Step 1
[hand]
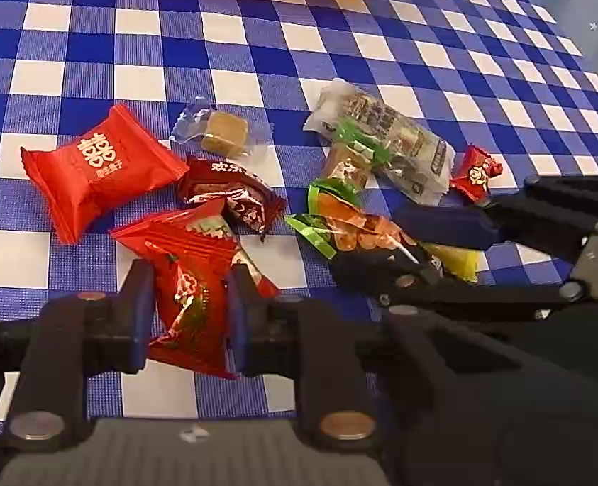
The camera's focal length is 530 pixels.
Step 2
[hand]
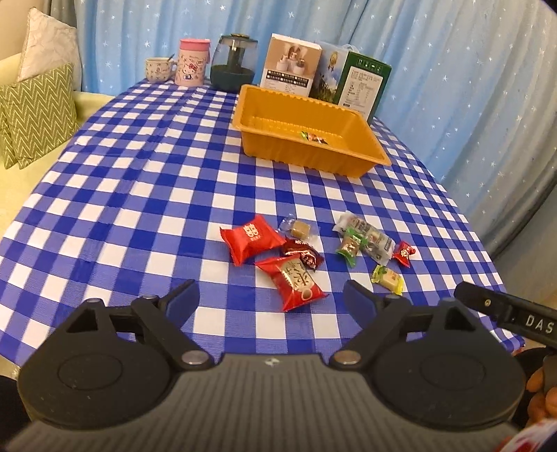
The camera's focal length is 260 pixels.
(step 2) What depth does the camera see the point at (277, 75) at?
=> Maybe 597 mm.
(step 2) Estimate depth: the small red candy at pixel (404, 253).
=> It's roughly 318 mm from the lens.
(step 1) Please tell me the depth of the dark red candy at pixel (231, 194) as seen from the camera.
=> That's 230 mm.
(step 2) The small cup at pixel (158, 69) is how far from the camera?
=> Around 592 mm.
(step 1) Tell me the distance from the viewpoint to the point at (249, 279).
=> About 131 mm.
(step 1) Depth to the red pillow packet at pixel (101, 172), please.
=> 203 mm or so.
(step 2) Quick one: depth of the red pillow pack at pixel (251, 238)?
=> Maybe 267 mm.
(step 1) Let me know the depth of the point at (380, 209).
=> 278 mm from the camera.
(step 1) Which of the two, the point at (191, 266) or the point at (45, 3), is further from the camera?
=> The farther one is the point at (45, 3).
